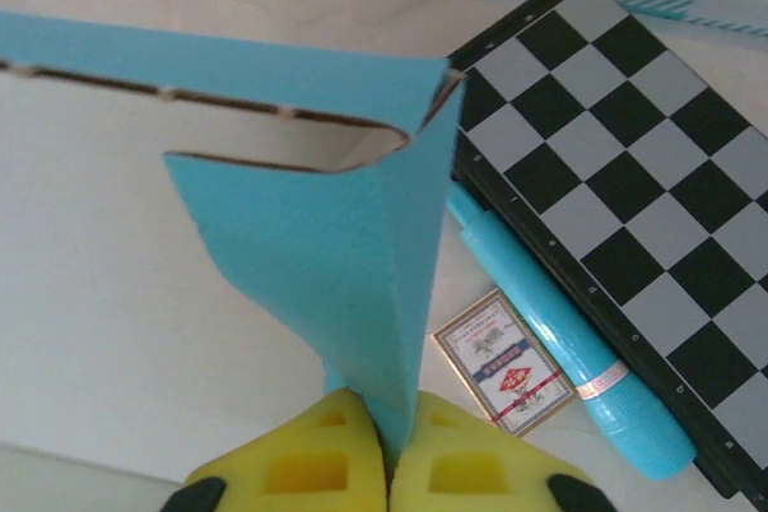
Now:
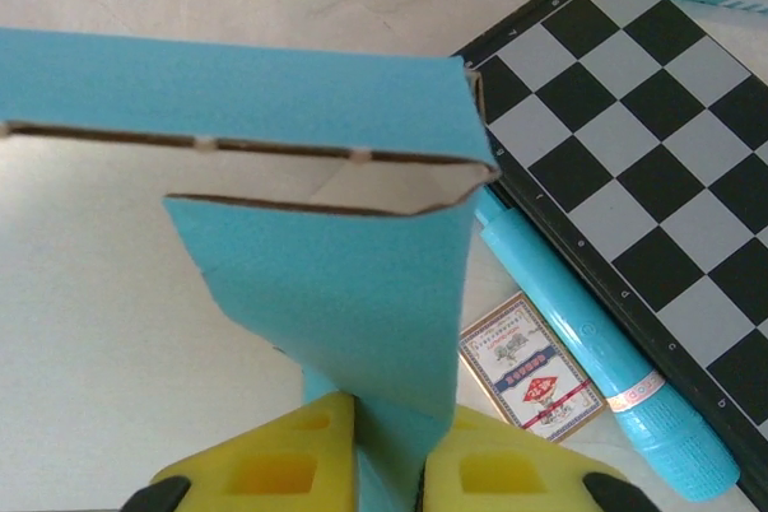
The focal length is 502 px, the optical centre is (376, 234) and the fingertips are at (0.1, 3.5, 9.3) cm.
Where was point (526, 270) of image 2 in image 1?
[502, 268]
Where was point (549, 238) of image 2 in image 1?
[523, 238]
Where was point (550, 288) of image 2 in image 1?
[524, 285]
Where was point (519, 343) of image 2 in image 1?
[495, 336]
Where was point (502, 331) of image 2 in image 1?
[480, 325]
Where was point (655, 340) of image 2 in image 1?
[619, 332]
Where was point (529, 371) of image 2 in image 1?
[505, 362]
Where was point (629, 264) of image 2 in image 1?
[596, 262]
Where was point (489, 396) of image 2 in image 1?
[468, 386]
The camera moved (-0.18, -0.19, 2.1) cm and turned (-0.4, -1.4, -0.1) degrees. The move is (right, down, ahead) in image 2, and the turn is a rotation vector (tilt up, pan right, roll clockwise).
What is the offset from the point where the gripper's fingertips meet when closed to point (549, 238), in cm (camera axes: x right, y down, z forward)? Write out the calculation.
In image 1: (523, 238)
Lens distortion: small
Without the rotation = (523, 238) rotated by (0.4, 1.4, 0.1) degrees = (536, 235)
Parallax in x = 536 − 549 = -13 px
Pixels from centre = 536 − 376 = 160 px
Depth = (focal length × move right − pixels from centre × move ahead) ÷ parallax = (502 × (-0.18) − 160 × 2.1) ÷ (-13) = (-90.36 − 336) ÷ (-13) = -426.36 ÷ (-13) = 32.8 cm
Right of the camera = (x − centre x) × depth ÷ focal length = (549 − 376) × 32.8 ÷ 502 = 11.3 cm
Down from the camera = (y − centre y) × depth ÷ focal length = (238 − 234) × 32.8 ÷ 502 = 0.3 cm
From the fingertips = (right, down, depth) − fingertips = (11.3, 0.3, 32.8) − (0.1, 3.5, 9.3) = (11.2, -3.2, 23.5) cm
Between the fingers? no
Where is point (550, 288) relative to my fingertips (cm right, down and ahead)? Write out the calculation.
In image 1: (524, 285)
Lens distortion: small
Without the rotation = (524, 285) rotated by (0.4, 1.4, 0.1) degrees = (537, 282)
Parallax in x = 537 − 550 = -13 px
Pixels from centre = 537 − 376 = 161 px
Depth = (focal length × move right − pixels from centre × move ahead) ÷ parallax = (502 × (-0.18) − 161 × 2.1) ÷ (-13) = (-90.36 − 338.1) ÷ (-13) = -428.46 ÷ (-13) = 33.0 cm
Right of the camera = (x − centre x) × depth ÷ focal length = (550 − 376) × 33.0 ÷ 502 = 11.4 cm
Down from the camera = (y − centre y) × depth ÷ focal length = (288 − 234) × 33.0 ÷ 502 = 3.5 cm
From the fingertips = (right, down, depth) − fingertips = (11.4, 3.5, 33.0) − (0.1, 3.5, 9.3) = (11.3, 0.0, 23.7) cm
Between the fingers? no
